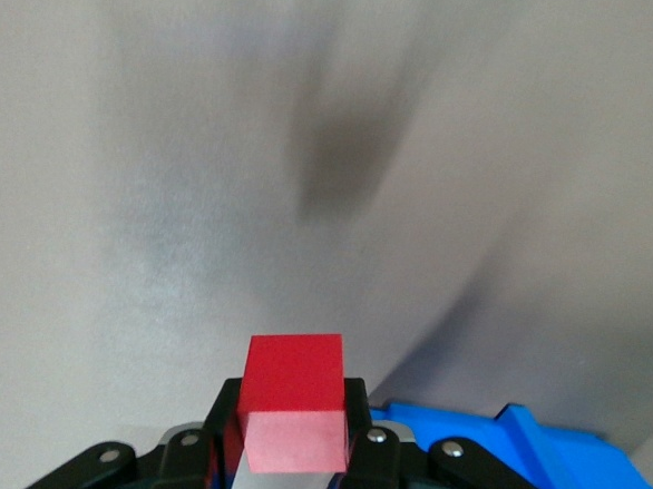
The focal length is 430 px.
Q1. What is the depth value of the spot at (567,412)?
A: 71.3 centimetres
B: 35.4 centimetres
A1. B

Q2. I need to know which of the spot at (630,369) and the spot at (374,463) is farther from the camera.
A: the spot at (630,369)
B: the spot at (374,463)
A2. A

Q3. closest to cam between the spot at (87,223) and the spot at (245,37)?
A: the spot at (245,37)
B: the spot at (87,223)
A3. A

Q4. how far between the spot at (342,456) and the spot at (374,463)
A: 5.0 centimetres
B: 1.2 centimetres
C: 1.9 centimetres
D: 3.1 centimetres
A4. A

